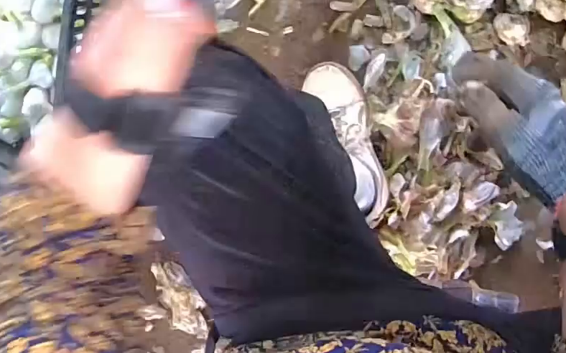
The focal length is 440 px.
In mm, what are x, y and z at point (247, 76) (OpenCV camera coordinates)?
(-28, -82, 354)

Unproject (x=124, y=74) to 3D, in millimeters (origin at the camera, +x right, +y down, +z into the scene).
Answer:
(-76, -48, 198)

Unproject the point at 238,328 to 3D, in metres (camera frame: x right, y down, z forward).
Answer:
(-0.037, 0.141, 0.390)

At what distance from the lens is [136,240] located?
269 mm

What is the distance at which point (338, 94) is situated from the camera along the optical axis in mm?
624

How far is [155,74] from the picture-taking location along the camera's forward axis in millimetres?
209

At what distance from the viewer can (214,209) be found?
1.123 feet

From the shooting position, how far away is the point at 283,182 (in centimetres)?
34.5

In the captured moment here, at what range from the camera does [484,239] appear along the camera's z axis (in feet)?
2.233

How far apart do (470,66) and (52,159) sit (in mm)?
295

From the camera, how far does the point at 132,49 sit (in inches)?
7.52

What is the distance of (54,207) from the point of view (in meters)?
0.218

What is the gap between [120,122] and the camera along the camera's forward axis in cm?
21.2
